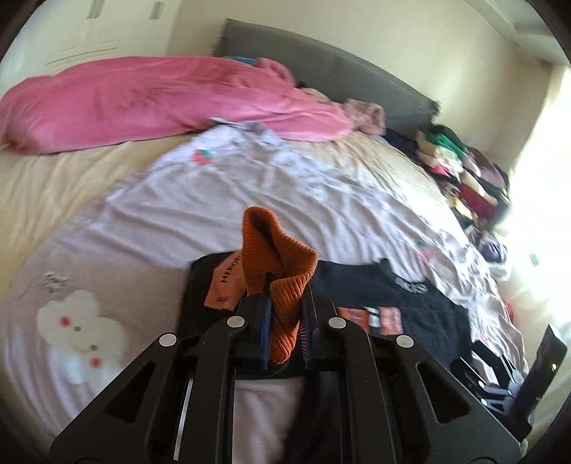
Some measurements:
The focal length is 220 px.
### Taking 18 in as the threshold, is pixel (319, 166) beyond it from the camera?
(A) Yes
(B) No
(A) Yes

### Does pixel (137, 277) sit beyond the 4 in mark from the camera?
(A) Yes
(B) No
(A) Yes

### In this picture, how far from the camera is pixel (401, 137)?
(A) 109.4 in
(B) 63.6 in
(B) 63.6 in

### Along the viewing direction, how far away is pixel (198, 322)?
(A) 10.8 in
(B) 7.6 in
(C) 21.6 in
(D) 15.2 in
(B) 7.6 in

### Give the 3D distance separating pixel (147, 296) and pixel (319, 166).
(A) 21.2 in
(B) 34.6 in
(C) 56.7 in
(A) 21.2 in

